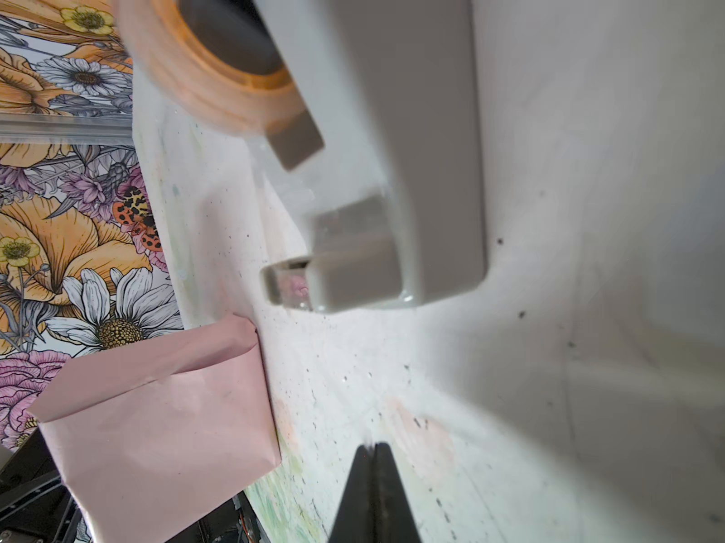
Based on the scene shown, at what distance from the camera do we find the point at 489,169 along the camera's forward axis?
7.2 centimetres

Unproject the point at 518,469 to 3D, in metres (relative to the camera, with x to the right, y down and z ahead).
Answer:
(0.045, 0.053, 0.083)

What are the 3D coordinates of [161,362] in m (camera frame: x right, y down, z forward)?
(-0.151, 0.064, 0.231)

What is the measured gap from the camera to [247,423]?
260 mm

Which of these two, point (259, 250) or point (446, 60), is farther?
point (259, 250)

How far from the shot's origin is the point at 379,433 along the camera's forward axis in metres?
0.14

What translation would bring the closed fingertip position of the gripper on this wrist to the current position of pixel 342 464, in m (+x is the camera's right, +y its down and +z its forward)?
(-0.014, 0.054, 0.088)

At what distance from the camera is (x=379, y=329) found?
0.12 m

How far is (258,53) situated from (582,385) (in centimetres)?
9.6

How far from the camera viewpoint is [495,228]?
0.07 metres

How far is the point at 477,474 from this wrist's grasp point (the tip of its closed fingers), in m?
0.04

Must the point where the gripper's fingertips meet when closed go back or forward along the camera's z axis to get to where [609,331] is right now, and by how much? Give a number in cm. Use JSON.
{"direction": "back", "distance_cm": 3.2}

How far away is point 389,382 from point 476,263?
70 mm

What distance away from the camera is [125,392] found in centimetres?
21.0

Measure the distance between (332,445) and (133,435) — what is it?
0.14 meters

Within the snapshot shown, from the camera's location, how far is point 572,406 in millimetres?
68

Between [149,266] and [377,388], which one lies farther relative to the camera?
[149,266]

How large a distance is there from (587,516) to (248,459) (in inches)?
10.79

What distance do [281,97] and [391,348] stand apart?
8.7 cm

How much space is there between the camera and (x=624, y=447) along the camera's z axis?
61 millimetres

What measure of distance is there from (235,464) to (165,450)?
61 millimetres

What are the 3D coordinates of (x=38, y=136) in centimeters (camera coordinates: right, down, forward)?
(-68.2, -26.6, 68.4)

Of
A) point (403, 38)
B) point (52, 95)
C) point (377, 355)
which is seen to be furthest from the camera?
point (52, 95)

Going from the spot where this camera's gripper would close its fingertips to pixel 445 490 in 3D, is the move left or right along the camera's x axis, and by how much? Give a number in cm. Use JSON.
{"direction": "right", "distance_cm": 2.9}

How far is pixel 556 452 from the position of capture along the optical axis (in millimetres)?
74

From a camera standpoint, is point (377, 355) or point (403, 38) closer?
point (403, 38)

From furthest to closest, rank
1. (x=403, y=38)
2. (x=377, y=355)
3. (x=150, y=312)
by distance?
(x=150, y=312) → (x=377, y=355) → (x=403, y=38)
